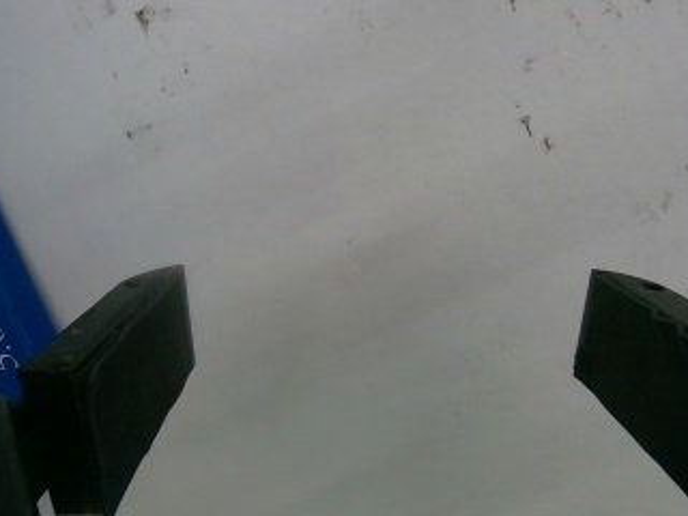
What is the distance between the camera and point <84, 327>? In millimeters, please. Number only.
71
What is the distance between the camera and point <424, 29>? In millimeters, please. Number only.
165
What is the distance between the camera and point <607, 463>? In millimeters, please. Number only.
171
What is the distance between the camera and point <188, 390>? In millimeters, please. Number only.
177
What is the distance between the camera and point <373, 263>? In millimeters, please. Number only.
171
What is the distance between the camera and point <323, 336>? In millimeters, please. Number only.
173
